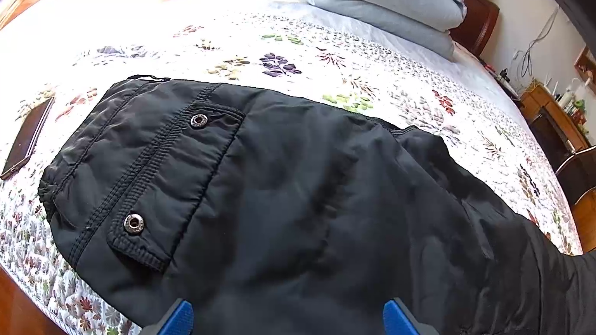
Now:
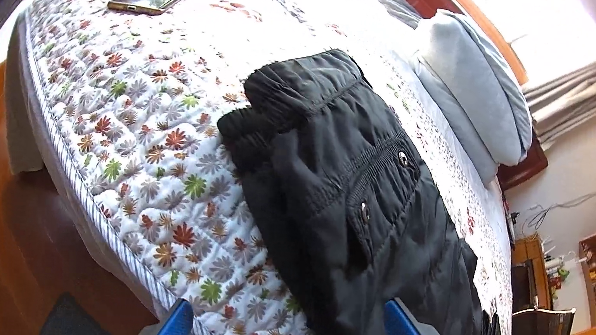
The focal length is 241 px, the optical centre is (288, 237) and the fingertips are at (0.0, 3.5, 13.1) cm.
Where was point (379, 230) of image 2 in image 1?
[168, 221]
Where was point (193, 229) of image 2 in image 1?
[87, 298]
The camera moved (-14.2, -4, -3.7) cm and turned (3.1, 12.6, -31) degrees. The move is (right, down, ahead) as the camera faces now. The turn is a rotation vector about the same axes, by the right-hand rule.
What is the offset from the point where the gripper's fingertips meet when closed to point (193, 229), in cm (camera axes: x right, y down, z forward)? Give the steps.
In image 1: (87, 298)
Lens distortion: too large to triangulate
Depth ≈ 14.1 cm
Right of the camera ≈ -5.9 cm
Down from the camera ≈ -0.5 cm
Offset = (right, down, depth) − fingertips = (-5.9, -0.5, 14.1) − (0.0, 3.5, 13.1) = (-5.9, -4.0, 1.0) cm
Is that point where the fingertips would close? no
